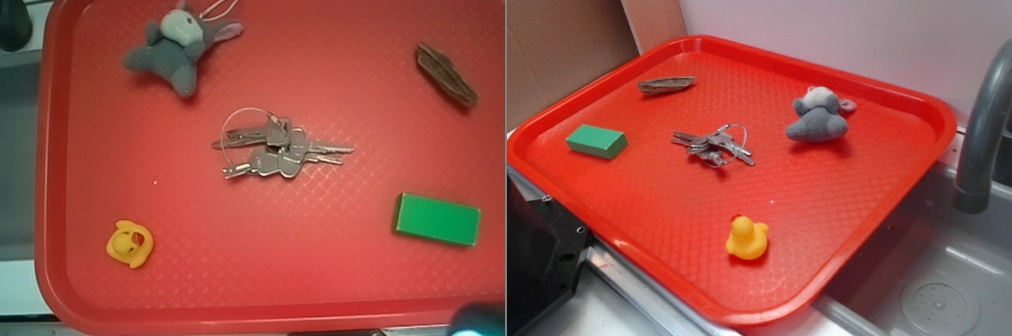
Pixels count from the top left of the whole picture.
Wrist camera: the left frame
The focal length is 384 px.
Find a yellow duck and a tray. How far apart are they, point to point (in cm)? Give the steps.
Yellow duck: pixel (131, 244), depth ≈ 27.9 cm
Tray: pixel (304, 289), depth ≈ 29.4 cm
Difference in the image plane ≈ 13.2 cm
Depth difference = 29.4 - 27.9 = 1.5 cm
Straight-line distance = √(difference in the image plane² + depth difference²) = √(13.2² + 1.5²) = 13.3 cm
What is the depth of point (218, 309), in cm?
28.7
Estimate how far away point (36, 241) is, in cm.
27.8
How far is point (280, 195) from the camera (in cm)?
29.9
